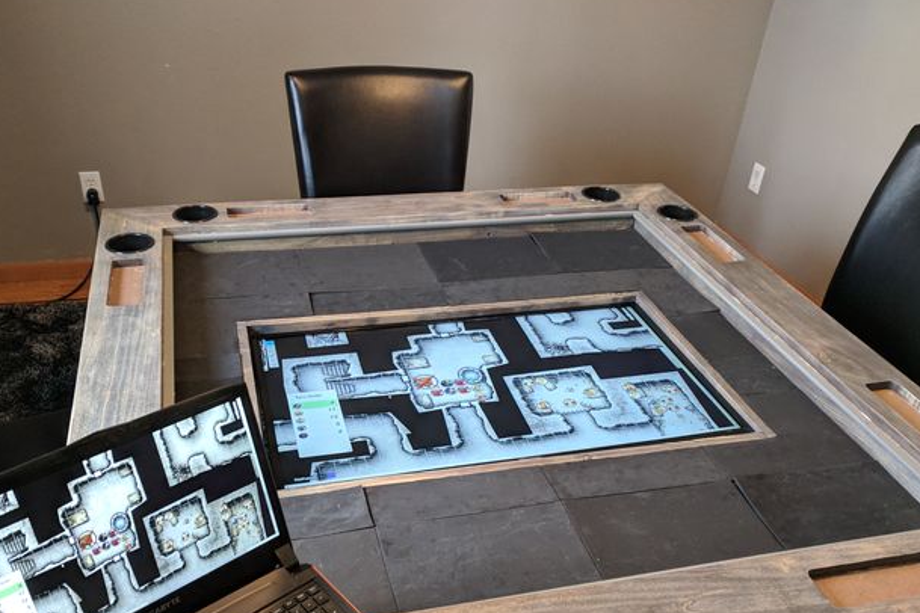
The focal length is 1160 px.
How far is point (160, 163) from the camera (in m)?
2.748
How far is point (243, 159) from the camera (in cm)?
280.5
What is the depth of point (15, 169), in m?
2.661
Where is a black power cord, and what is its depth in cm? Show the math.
Location: (95, 218)
Edge pixels: (67, 299), (95, 189)
Size in pixels = √((95 − 67)² + (299 − 189)²) = 114 px
Actual size ≈ 27.0 cm
Distance from the camera = focal length × actual size / size in pixels = 1160 × 27.0 / 114 = 274.7 cm
